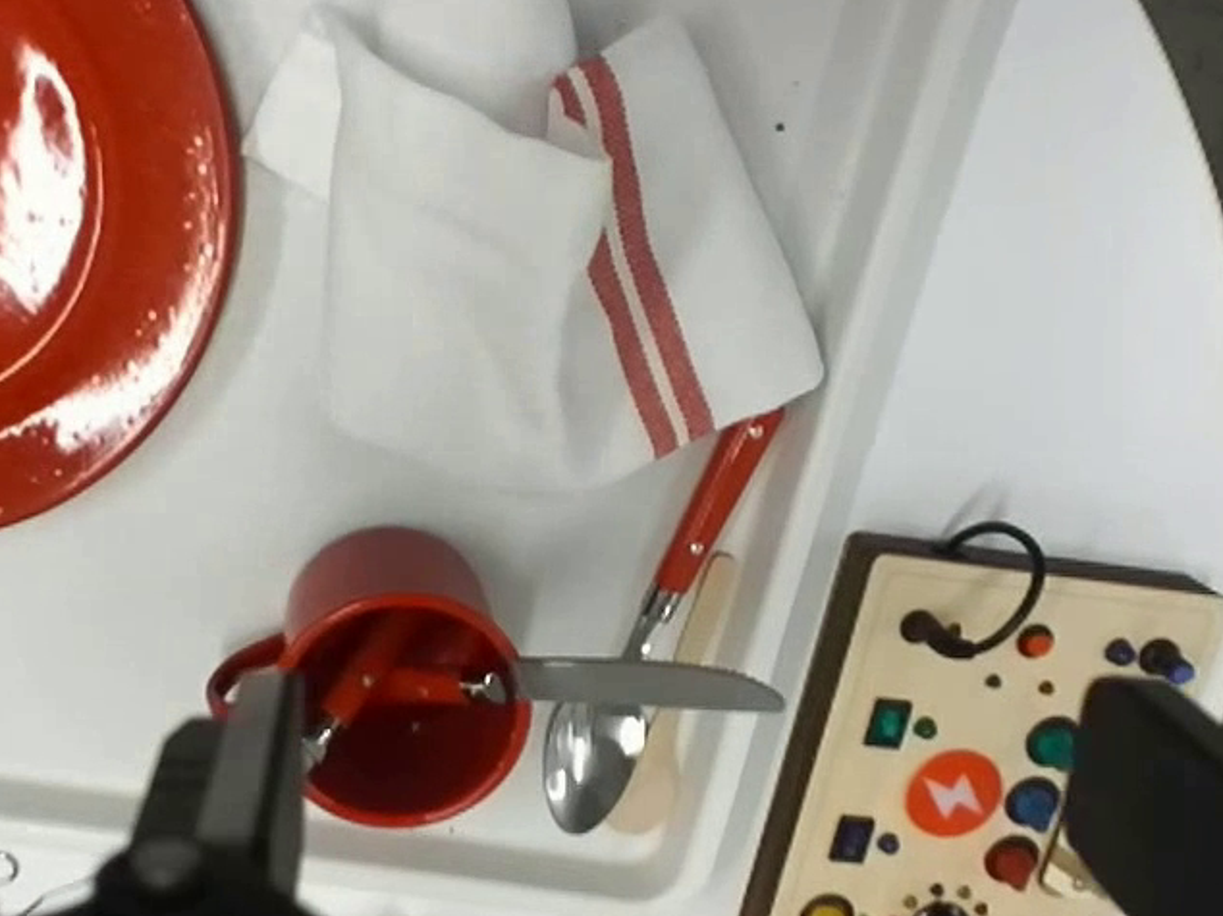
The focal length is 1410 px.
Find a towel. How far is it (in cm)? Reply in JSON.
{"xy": [544, 161], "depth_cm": 40.3}
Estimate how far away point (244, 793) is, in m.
0.13
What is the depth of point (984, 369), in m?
0.53
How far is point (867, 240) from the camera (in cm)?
49.6
